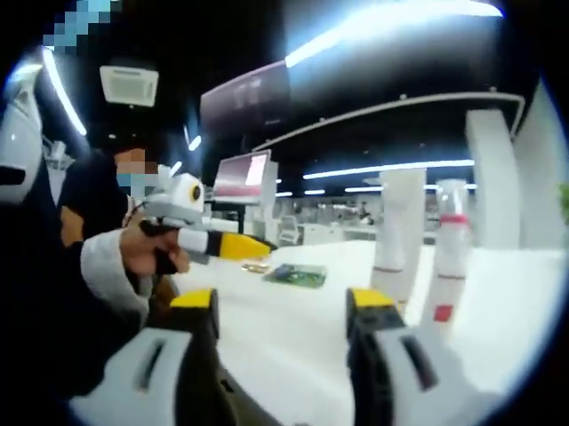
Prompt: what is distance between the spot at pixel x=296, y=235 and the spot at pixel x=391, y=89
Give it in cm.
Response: About 310.6cm

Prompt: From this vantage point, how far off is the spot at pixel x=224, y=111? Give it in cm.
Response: About 87.7cm

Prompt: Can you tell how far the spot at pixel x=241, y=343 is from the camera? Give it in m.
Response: About 0.138m

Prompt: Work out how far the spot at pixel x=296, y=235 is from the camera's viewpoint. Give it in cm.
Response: About 360.2cm

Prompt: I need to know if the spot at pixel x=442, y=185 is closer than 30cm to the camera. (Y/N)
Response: Y

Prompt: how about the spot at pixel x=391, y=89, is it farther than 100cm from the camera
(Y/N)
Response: Y

